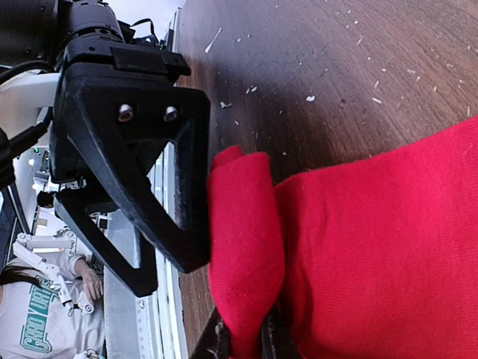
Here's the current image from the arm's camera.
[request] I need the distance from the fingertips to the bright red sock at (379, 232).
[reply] About 6.0 cm.
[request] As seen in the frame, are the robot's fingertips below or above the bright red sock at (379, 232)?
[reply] Below.
